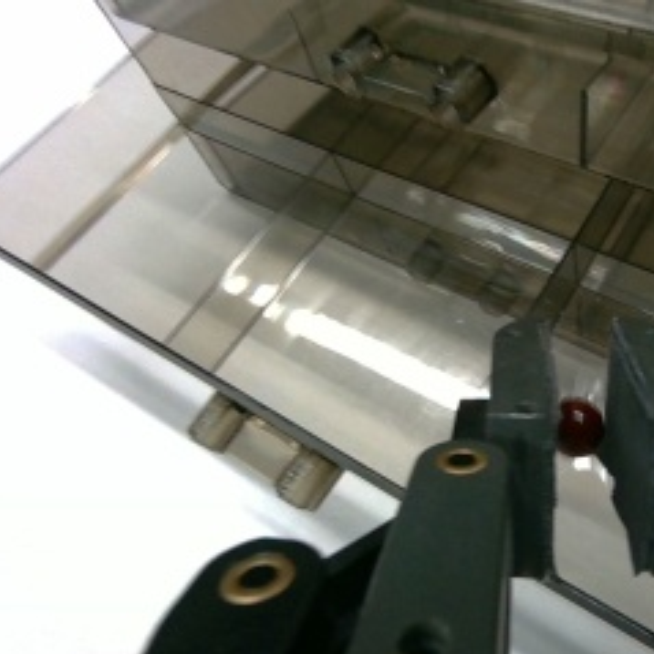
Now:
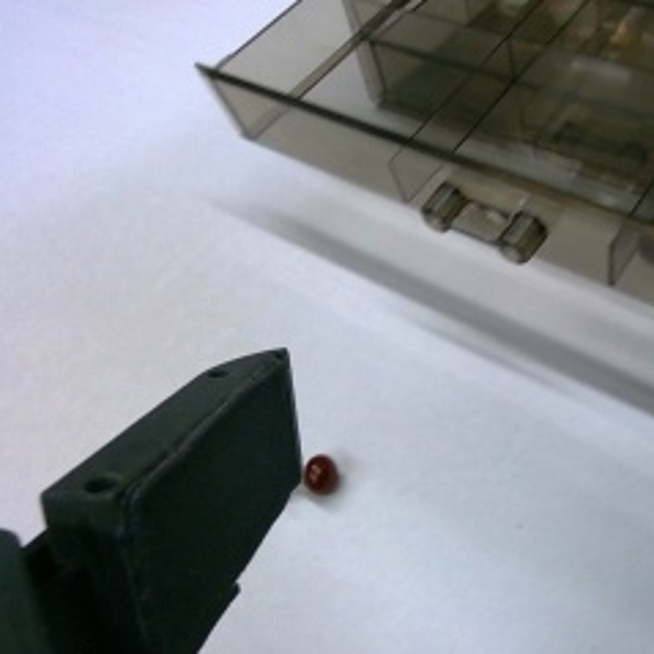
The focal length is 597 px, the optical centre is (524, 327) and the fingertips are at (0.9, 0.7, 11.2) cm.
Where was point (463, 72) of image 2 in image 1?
[298, 176]
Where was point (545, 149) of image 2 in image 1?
[404, 269]
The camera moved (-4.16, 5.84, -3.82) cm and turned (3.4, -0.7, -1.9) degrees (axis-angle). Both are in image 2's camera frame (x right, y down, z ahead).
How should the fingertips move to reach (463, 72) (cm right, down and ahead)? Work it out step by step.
Same point in image 1: (298, 176)
Lens distortion: small
Corrected for the turn = (298, 176) rotated by (-3.4, 0.7, 1.9) degrees = (314, 207)
Disparity in x = 314 − 463 = -149 px
Pixels from centre = 314 − 524 = -210 px
Depth = (focal length × move right − pixels from centre × move ahead) ÷ disparity = (597 × (-4.16) − (-210) × (-3.82)) ÷ (-149) = (-2483.52 − 802.2) ÷ (-149) = -3285.72 ÷ (-149) = 22.1 cm
Right of the camera = (x − centre x) × depth ÷ focal length = (463 − 524) × 22.1 ÷ 597 = -2.3 cm
Down from the camera = (y − centre y) × depth ÷ focal length = (72 − 327) × 22.1 ÷ 597 = -9.4 cm
From the fingertips = (right, down, depth) − fingertips = (-2.3, -9.4, 22.1) − (0.9, 0.7, 11.2) = (-3.2, -10.1, 10.9) cm
Between the fingers? no
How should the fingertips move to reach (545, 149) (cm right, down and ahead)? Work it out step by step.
Same point in image 1: (404, 269)
Lens distortion: small
Corrected for the turn = (404, 269) rotated by (-3.4, 0.7, 1.9) degrees = (413, 301)
Disparity in y = 301 − 149 = 152 px
Pixels from centre = 301 − 327 = -26 px
Depth = (focal length × move down − pixels from centre × move ahead) ÷ disparity = (597 × 5.84 − (-26) × (-3.82)) ÷ 152 = (3486.48 − 99.32) ÷ 152 = 3387.16 ÷ 152 = 22.3 cm
Right of the camera = (x − centre x) × depth ÷ focal length = (545 − 524) × 22.3 ÷ 597 = 0.8 cm
Down from the camera = (y − centre y) × depth ÷ focal length = (149 − 327) × 22.3 ÷ 597 = -6.6 cm
From the fingertips = (right, down, depth) − fingertips = (0.8, -6.6, 22.3) − (0.9, 0.7, 11.2) = (-0.1, -7.3, 11.1) cm
Between the fingers? no
